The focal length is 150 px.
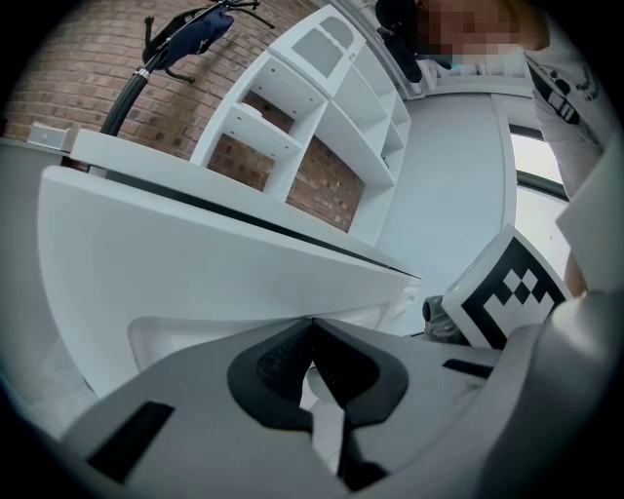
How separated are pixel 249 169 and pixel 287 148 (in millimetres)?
267

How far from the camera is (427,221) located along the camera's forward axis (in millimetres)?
967

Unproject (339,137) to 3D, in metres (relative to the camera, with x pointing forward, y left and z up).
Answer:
(0.662, -0.153, 0.563)

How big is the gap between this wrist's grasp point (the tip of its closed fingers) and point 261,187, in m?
0.731

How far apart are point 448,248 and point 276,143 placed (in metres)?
1.220

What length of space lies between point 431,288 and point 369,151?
0.997 m

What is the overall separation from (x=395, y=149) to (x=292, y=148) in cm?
90.7

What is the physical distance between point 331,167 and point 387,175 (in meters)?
0.373

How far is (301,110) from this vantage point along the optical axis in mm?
520

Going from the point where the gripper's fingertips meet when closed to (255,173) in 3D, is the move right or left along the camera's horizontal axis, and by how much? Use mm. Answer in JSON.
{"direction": "left", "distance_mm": 275}

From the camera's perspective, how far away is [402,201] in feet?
3.741

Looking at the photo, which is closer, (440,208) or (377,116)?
(377,116)

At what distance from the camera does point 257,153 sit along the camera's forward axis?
632 millimetres

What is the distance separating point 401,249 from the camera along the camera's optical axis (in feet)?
3.554

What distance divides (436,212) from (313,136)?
104.1 cm

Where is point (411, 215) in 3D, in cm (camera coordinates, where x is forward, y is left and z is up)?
(106.3, -83.2, 24.9)

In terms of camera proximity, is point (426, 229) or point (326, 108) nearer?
point (326, 108)

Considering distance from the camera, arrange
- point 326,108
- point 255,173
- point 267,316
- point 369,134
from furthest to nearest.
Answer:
1. point 369,134
2. point 255,173
3. point 326,108
4. point 267,316

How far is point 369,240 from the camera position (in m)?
0.978

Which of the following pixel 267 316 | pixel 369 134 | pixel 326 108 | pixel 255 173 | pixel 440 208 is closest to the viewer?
pixel 267 316

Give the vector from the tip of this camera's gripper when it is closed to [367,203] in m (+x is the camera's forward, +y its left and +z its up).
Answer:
(0.931, -0.415, 0.374)

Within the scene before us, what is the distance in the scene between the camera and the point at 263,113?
567 millimetres

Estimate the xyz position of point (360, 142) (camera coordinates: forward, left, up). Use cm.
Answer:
(64.0, -25.3, 52.5)

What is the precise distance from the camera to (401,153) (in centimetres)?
88.0

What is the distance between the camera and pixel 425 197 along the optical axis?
0.996 metres

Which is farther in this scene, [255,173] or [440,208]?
[440,208]
